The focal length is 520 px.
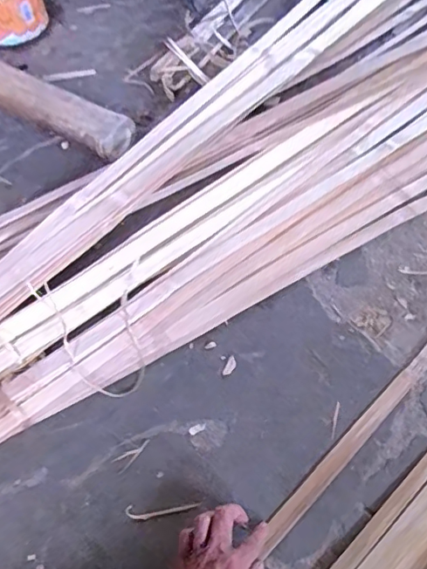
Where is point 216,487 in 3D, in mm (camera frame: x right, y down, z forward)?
(2, 236, 574)

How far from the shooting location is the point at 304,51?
1.023 m

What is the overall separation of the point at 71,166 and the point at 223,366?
453 millimetres

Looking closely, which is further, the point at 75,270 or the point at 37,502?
the point at 75,270

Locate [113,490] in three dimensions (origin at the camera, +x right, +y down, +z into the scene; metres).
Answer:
(-0.116, 0.239, 0.582)

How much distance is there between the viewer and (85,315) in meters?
0.704

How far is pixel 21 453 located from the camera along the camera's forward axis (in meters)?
0.610

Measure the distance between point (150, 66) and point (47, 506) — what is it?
77.6 centimetres

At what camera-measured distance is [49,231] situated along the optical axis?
746 millimetres

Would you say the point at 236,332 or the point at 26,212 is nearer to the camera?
the point at 236,332

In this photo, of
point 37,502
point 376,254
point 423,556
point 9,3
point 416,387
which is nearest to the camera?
point 423,556

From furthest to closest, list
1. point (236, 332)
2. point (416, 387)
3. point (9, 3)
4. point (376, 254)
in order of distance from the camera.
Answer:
point (9, 3) > point (376, 254) > point (236, 332) > point (416, 387)

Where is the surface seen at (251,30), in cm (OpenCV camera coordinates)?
(7.9, -46.7, 112.5)

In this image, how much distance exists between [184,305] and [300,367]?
174mm

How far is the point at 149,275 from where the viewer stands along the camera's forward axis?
73.8 centimetres

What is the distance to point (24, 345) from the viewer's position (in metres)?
0.682

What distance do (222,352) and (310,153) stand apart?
37.3cm

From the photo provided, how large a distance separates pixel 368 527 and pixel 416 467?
97 mm

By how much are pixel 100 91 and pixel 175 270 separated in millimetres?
413

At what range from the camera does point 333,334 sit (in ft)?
2.278

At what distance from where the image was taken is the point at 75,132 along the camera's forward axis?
35.18 inches

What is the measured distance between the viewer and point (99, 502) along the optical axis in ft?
1.886

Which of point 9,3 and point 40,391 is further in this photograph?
point 9,3
